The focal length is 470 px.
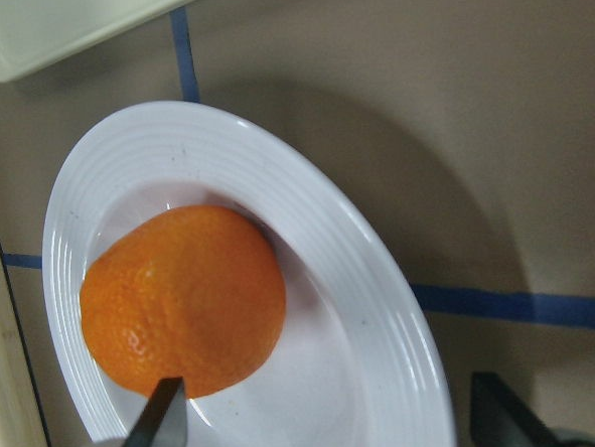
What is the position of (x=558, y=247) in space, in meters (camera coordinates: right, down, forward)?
(0.076, 0.007, 0.136)

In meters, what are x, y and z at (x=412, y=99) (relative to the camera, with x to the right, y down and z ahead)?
(0.037, -0.040, 0.150)

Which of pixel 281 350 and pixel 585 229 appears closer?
pixel 585 229

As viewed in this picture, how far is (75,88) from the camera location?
25.2 cm

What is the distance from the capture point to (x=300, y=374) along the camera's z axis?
20.2 centimetres

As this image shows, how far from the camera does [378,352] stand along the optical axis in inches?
5.87

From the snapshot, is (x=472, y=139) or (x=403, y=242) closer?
(x=472, y=139)

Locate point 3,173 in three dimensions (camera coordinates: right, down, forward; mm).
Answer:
(-206, -35, 323)

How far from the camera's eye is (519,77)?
0.430 feet

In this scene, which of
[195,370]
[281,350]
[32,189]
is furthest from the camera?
[32,189]

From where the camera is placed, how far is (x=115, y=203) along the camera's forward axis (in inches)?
8.47

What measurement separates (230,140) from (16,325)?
313 millimetres

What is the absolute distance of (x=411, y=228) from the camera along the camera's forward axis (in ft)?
0.527

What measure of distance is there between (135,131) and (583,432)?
189 millimetres

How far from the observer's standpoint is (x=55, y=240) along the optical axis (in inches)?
9.39

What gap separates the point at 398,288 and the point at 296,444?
115 millimetres

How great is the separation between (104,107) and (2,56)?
0.314ft

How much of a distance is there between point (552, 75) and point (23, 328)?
39.3 centimetres

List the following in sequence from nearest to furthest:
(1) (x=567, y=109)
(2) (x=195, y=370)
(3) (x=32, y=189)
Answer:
(1) (x=567, y=109), (2) (x=195, y=370), (3) (x=32, y=189)

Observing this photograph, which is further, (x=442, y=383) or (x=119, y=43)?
(x=119, y=43)

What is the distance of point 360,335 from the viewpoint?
0.495 ft

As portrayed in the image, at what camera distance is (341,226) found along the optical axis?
0.467 ft

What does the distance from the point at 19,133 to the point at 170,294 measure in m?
0.217
